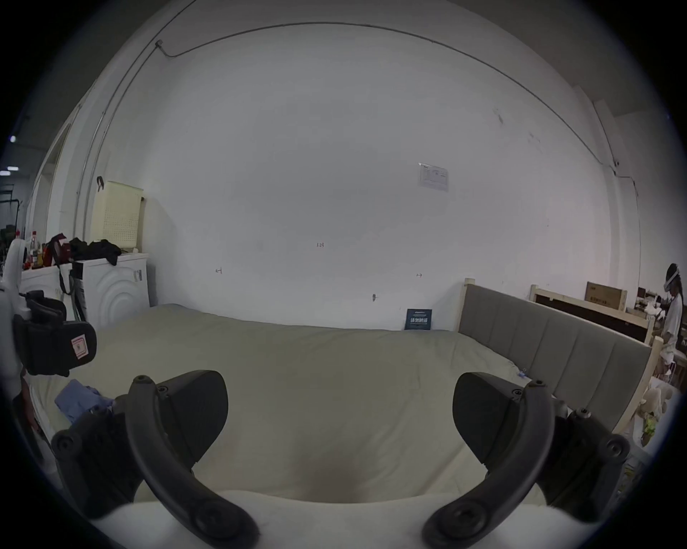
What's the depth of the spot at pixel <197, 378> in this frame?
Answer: 2.4 inches
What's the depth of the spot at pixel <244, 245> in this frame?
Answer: 44.0 inches
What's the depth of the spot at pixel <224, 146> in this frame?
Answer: 40.4 inches
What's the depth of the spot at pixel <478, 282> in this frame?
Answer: 47.9 inches
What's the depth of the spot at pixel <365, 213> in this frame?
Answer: 44.6 inches
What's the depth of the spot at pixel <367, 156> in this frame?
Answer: 42.9 inches
